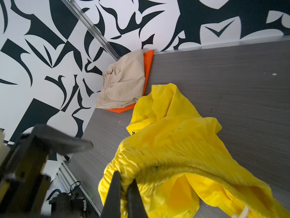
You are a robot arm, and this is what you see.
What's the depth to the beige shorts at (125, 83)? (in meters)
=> 0.566 meters.
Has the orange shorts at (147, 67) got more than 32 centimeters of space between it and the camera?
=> Yep.
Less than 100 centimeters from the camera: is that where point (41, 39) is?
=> Yep.
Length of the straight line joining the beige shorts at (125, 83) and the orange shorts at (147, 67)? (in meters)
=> 0.136 meters.
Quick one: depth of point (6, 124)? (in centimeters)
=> 45.9 centimeters.
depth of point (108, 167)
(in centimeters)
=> 9.7 centimeters.
